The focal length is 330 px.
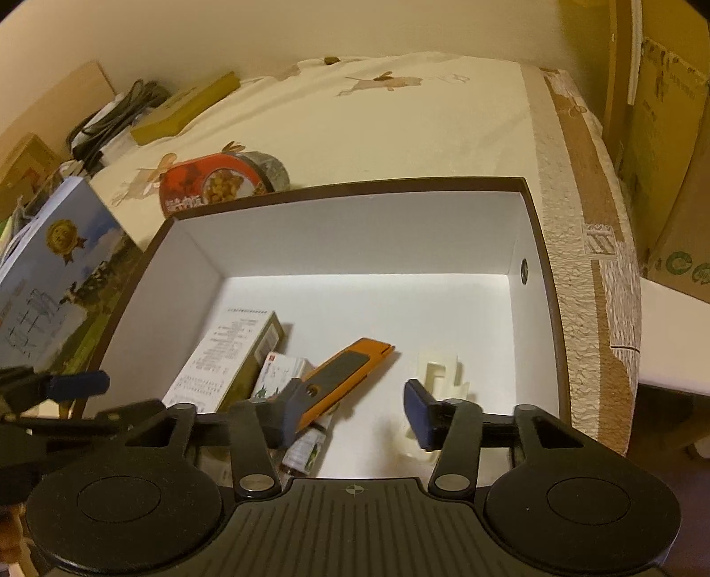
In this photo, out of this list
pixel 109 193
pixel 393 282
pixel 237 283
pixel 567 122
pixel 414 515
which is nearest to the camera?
pixel 414 515

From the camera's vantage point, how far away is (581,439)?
0.203 ft

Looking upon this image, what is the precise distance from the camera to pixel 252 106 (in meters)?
0.792

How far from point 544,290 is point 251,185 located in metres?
0.324

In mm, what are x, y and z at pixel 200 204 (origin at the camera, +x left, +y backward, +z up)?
(207, -406, 115)

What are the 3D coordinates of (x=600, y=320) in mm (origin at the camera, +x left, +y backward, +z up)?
(-232, -252, -26)

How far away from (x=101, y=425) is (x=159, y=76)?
1590 mm

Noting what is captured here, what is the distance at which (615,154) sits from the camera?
40.9cm

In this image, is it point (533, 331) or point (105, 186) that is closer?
point (533, 331)

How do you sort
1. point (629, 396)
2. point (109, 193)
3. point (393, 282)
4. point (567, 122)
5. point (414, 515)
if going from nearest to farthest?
point (414, 515) < point (629, 396) < point (393, 282) < point (567, 122) < point (109, 193)

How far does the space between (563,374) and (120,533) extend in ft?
0.585

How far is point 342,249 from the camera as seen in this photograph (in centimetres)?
32.0

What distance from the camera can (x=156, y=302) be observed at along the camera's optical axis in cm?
29.5

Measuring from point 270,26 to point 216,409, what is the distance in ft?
3.725

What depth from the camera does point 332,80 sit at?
0.767 m

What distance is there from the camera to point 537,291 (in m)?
0.195

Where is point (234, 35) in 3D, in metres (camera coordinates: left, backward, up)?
(0.417, -0.866, 0.900)

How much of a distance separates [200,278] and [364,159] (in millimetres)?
304

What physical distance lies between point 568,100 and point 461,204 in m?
0.514

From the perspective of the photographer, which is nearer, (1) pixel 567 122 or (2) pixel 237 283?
(2) pixel 237 283

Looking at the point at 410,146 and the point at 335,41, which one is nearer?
the point at 410,146

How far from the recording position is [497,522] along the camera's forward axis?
0.140ft

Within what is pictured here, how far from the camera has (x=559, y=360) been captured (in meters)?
0.145
